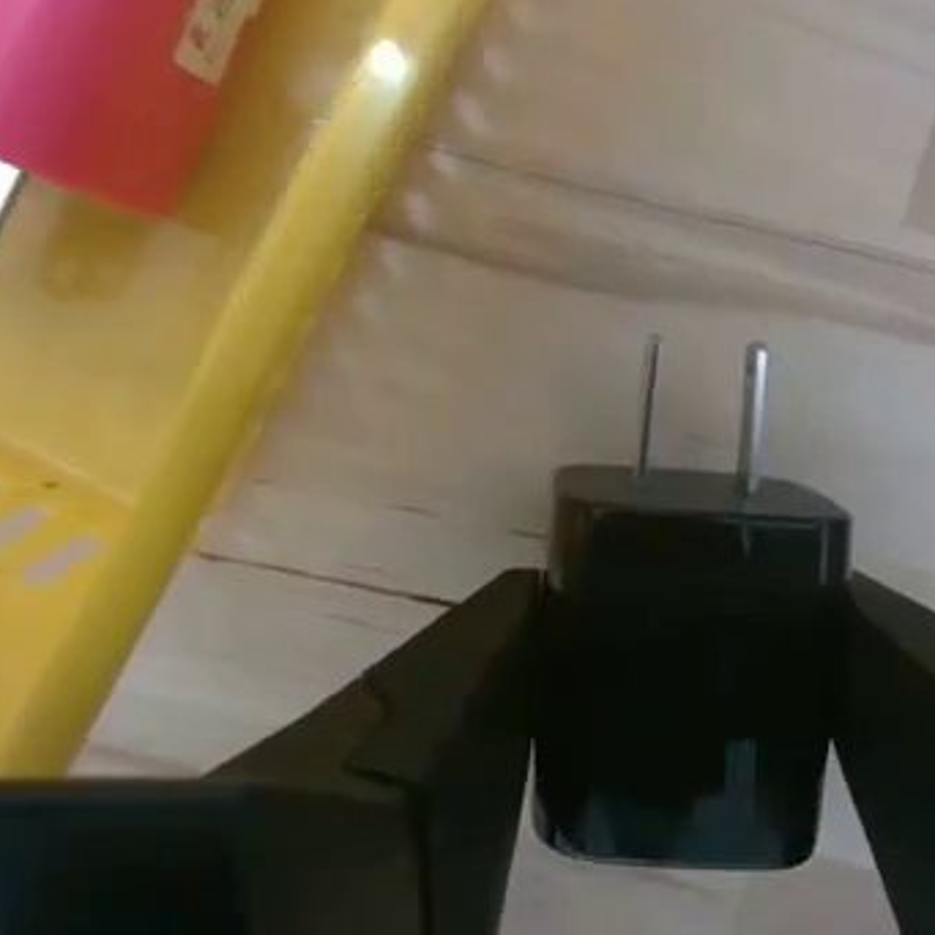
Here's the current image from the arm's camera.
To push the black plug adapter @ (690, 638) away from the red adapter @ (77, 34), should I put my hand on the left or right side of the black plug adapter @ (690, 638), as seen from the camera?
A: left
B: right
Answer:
A
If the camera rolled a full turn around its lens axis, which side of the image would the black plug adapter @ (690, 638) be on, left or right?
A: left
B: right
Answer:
B
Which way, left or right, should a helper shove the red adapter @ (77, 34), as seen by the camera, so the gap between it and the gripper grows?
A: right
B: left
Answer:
B
